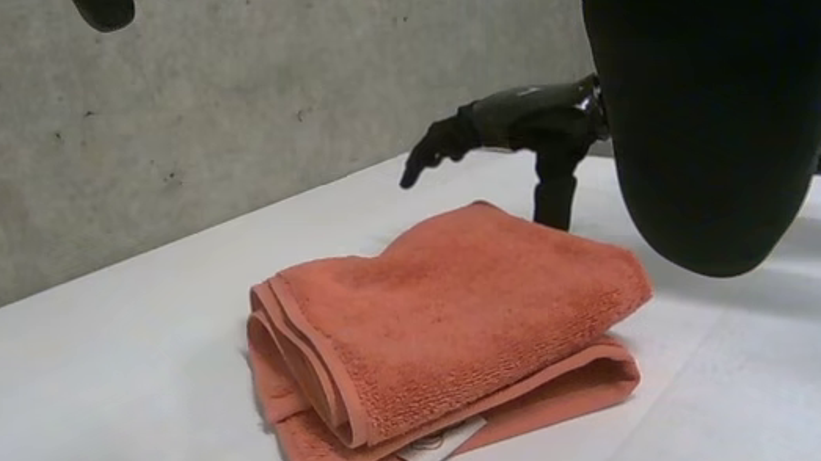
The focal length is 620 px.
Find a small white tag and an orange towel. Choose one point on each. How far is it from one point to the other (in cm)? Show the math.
Small white tag: pixel (435, 449), depth ~ 31.6 cm
Orange towel: pixel (484, 309), depth ~ 34.1 cm
Difference across the image ~ 7.3 cm
Depth difference = 34.1 - 31.6 = 2.5 cm
Total distance = sqrt(difference across the image**2 + depth difference**2) = sqrt(7.3**2 + 2.5**2) = 7.7 cm
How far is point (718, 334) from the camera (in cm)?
38.4
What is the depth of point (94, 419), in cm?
39.4
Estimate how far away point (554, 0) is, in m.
1.256
